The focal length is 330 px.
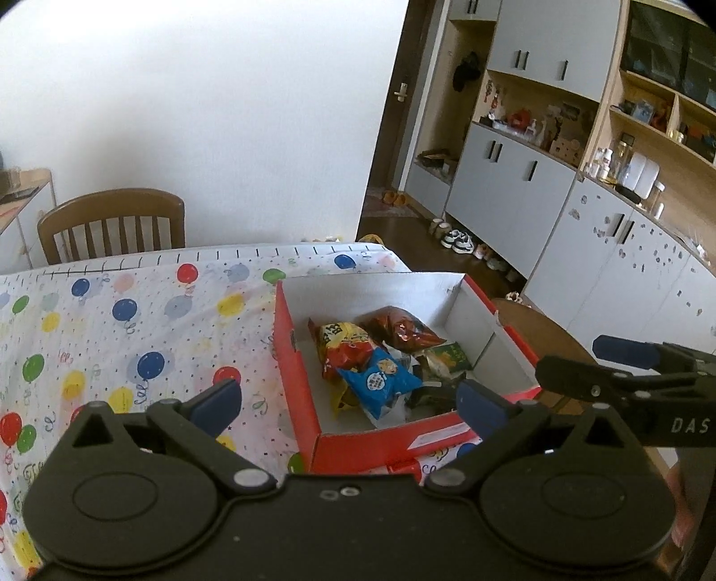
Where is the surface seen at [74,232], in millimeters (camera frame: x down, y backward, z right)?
(-200, -660, -755)

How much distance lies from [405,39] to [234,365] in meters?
3.009

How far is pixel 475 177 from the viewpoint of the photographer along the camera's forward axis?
216.9cm

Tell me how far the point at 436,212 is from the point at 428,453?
8.473ft

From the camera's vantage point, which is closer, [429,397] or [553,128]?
[429,397]

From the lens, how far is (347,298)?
1.418 ft

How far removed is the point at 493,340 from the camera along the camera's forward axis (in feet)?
1.367

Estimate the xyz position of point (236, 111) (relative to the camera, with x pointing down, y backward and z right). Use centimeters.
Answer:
(-65.4, -93.8, -39.0)

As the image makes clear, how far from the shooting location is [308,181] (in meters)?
1.227

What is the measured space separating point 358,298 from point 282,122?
35.52 inches

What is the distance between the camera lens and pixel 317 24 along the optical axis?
0.817 meters

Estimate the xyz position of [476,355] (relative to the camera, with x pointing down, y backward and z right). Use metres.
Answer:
(0.072, -0.452, 0.179)

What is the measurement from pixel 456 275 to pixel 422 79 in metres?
2.747

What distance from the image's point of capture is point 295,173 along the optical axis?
46.63 inches

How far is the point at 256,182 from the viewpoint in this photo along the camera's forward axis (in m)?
1.145

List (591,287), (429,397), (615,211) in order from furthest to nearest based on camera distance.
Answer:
(591,287) → (615,211) → (429,397)

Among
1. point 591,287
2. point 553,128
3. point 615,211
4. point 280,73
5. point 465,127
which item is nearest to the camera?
point 280,73

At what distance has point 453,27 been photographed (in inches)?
79.37

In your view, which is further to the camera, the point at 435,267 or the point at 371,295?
the point at 435,267

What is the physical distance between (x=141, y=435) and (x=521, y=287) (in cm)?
230.3

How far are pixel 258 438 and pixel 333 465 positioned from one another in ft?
0.308

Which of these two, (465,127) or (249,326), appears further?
(465,127)

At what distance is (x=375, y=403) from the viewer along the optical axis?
31.8 cm
